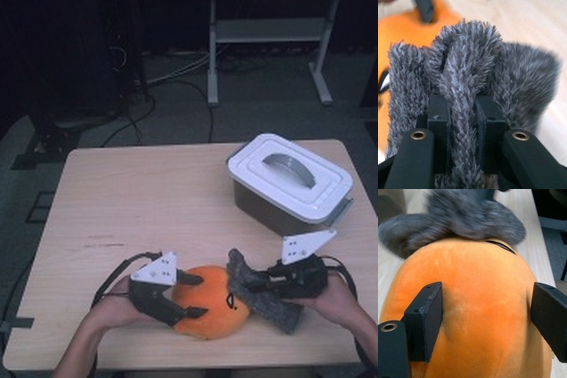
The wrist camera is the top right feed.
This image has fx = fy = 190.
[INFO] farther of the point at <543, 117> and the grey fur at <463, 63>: the point at <543, 117>
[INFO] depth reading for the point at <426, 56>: 8.6 centimetres
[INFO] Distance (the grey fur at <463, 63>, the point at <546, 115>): 15.5 centimetres
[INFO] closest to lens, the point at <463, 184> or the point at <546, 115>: the point at <463, 184>
